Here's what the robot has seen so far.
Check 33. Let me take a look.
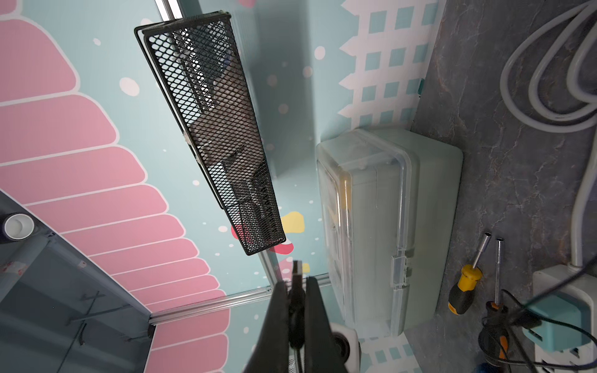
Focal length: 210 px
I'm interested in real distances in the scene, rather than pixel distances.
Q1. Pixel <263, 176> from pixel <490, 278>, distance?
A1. A string stretched from pixel <263, 176> to pixel <490, 278> would measure 40.2 cm.

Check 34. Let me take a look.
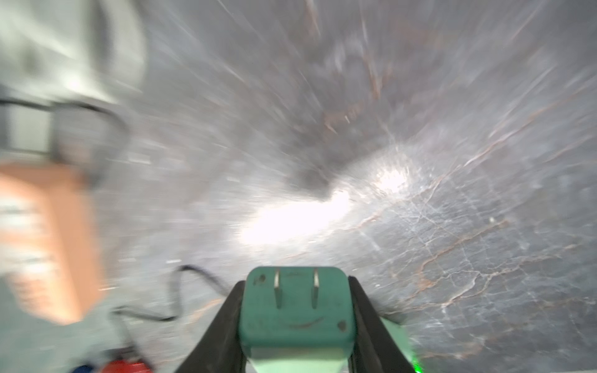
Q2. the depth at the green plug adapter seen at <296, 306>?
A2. In this image, the depth of the green plug adapter seen at <296, 306> is roughly 7.5 cm.

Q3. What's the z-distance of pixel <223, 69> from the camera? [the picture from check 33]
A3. The camera's distance to pixel <223, 69> comes out to 23.3 cm.

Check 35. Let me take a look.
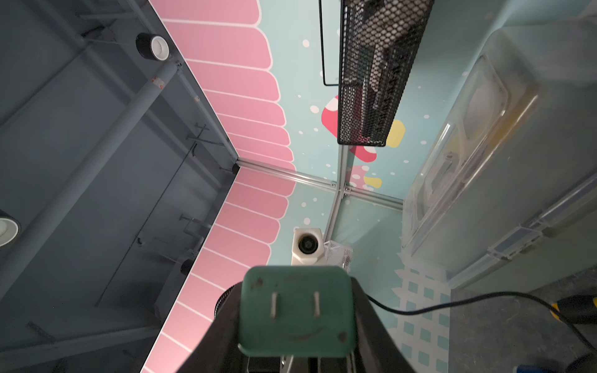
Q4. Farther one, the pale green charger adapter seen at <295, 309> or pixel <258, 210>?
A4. Depth comparison of the pale green charger adapter seen at <295, 309> and pixel <258, 210>: the farther is pixel <258, 210>.

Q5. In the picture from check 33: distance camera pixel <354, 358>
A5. Looking through the camera, pixel <354, 358> is about 18.0 cm away.

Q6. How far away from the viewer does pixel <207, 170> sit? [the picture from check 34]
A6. Pixel <207, 170> sits 15.8 cm from the camera.

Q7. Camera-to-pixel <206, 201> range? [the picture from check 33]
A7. Seen from the camera, pixel <206, 201> lies at a depth of 57.6 cm.

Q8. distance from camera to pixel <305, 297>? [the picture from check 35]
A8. The range from the camera to pixel <305, 297> is 7.8 cm.

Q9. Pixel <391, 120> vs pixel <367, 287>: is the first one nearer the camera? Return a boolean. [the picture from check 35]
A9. True

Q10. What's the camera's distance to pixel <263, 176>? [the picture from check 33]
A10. The photo places pixel <263, 176> at a depth of 33.0 cm.

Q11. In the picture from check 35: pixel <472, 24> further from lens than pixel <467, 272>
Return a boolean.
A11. False

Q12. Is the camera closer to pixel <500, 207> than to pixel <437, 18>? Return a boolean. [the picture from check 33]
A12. True

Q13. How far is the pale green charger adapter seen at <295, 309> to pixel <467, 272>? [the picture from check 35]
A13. Pixel <467, 272> lies at a distance from the pale green charger adapter seen at <295, 309> of about 47.7 cm.

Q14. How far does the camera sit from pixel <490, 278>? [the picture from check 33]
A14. From where the picture was taken, pixel <490, 278> is about 34.1 cm away.

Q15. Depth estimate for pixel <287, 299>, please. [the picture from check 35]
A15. Looking through the camera, pixel <287, 299> is about 7.8 cm away.

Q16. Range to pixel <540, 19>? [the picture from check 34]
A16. Pixel <540, 19> is at a depth of 9.7 cm.

